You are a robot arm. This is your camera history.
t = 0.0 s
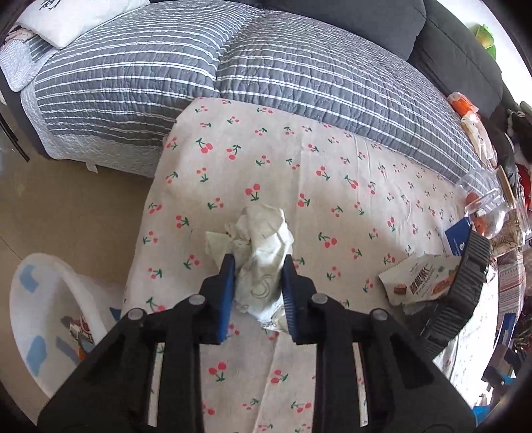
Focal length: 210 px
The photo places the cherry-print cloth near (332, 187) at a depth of 196 millimeters.
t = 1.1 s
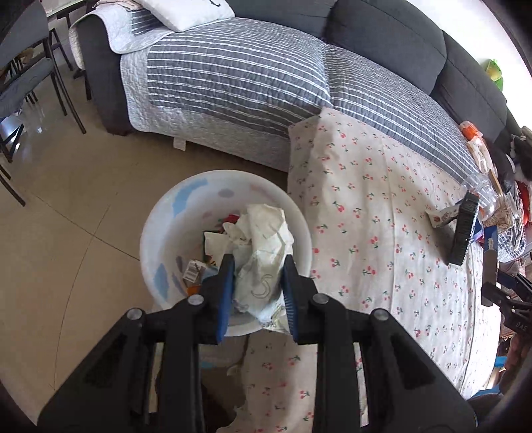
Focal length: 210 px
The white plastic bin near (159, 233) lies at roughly 222 millimeters from the camera.
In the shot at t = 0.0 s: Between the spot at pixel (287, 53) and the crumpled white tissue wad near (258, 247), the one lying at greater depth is the spot at pixel (287, 53).
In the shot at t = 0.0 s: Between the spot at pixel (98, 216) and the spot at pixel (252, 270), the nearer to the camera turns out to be the spot at pixel (252, 270).
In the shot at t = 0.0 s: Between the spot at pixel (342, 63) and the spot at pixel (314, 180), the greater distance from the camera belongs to the spot at pixel (342, 63).
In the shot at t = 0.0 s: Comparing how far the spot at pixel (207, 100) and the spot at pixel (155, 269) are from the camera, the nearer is the spot at pixel (155, 269).
